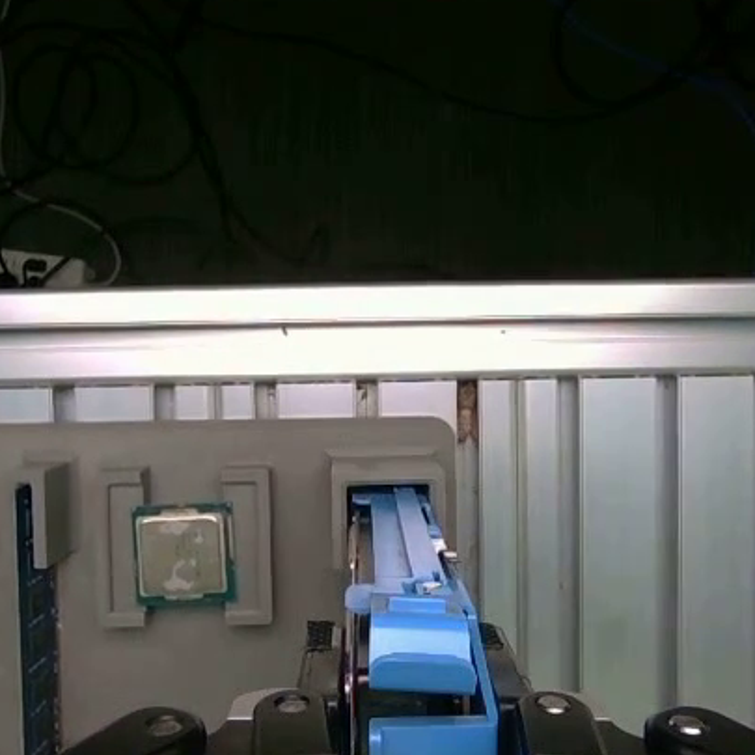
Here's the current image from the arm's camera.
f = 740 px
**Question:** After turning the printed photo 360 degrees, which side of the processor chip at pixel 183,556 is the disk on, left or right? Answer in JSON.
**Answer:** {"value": "right"}

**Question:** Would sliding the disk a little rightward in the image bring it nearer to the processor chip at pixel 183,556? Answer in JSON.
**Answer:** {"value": "no"}

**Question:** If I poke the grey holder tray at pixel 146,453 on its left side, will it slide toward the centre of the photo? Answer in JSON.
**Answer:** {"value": "yes"}

